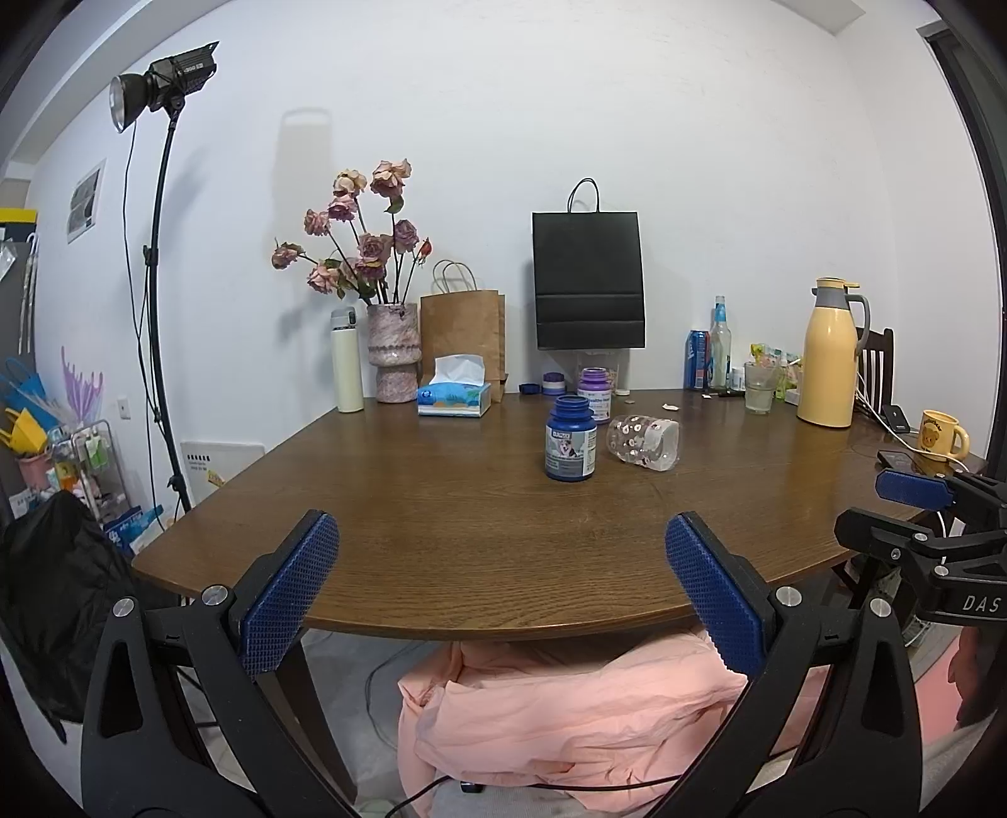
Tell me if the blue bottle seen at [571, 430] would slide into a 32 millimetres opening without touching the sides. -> Nope.
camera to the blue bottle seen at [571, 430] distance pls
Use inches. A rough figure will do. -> In camera coordinates, the blue bottle seen at [571, 430] has a depth of 18 inches.
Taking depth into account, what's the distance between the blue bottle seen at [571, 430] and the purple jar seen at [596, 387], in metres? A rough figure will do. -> The distance separating the blue bottle seen at [571, 430] and the purple jar seen at [596, 387] is roughly 0.26 metres.
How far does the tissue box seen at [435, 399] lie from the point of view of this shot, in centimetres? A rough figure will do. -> The tissue box seen at [435, 399] is at a depth of 77 centimetres.
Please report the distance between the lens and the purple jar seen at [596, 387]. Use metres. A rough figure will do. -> The purple jar seen at [596, 387] lies at roughly 0.69 metres from the camera.
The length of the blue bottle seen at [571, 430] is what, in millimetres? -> Along its longest axis, the blue bottle seen at [571, 430] measures 105 millimetres.
